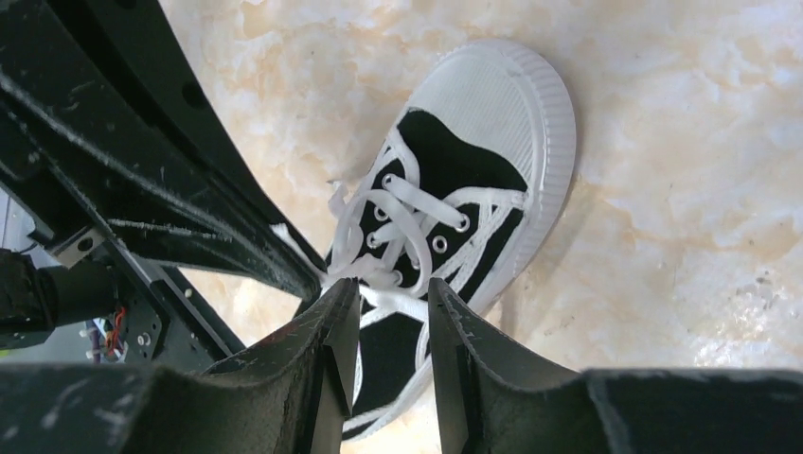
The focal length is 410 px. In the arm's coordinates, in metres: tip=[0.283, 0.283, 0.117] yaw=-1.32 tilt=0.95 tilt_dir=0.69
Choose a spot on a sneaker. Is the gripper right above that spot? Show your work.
Sneaker: at (447, 217)
Going straight down, the gripper lands at: (453, 268)
Error right in the image ~ -0.002 m
Error up in the image ~ 0.025 m
Image right, in the arm's axes = (cos(yaw), sin(yaw)) = (cos(-1.32), sin(-1.32)) = (0.248, -0.969)
Image up, in the arm's axes = (-sin(yaw), cos(yaw)) = (0.969, 0.248)
Move = error right * image right + error up * image up = -0.002 * (0.248, -0.969) + 0.025 * (0.969, 0.248) = (0.024, 0.008) m
Goal = tip + move = (0.283, 0.283) + (0.024, 0.008) = (0.307, 0.291) m
Length of the move = sqrt(0.024**2 + 0.008**2) = 0.025 m
Lined up (within 0.02 m)? 0.025 >= 0.02, so no
